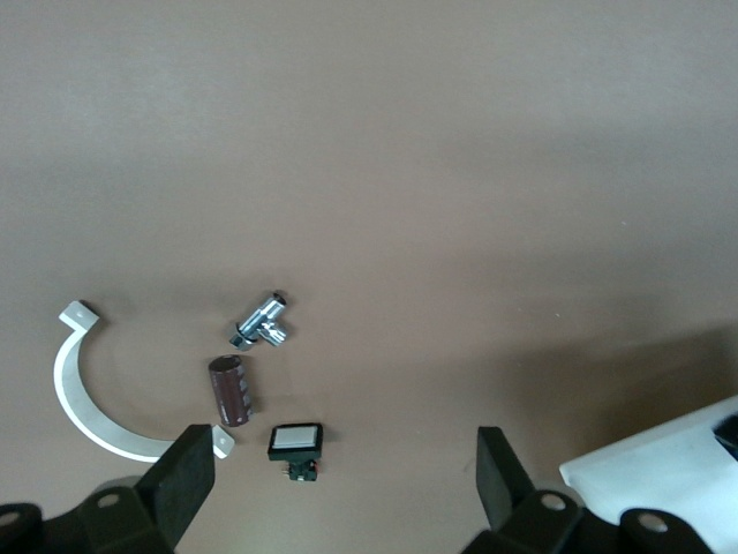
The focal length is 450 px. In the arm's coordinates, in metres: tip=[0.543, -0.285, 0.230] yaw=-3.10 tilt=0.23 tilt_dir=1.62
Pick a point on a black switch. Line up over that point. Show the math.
Black switch: at (295, 440)
Spot straight below the gripper: (359, 269)
Offset right in the image ≈ -0.065 m
Offset up in the image ≈ -0.164 m
Image right, in the arm's axes = (cos(yaw), sin(yaw)) = (cos(-3.10), sin(-3.10)) = (-0.999, -0.042)
Image up, in the arm's axes = (-sin(yaw), cos(yaw)) = (0.042, -0.999)
Move = offset right × image right + offset up × image up = -0.065 × (-0.999, -0.042) + (-0.164) × (0.042, -0.999) = (0.058, 0.167) m
Goal = tip + move = (0.543, -0.285) + (0.058, 0.167) = (0.601, -0.118) m
Distance to move = √(0.058² + 0.167²) = 0.177 m
Lined up to begin with (within 0.02 m)? 0.177 ≥ 0.02, so no
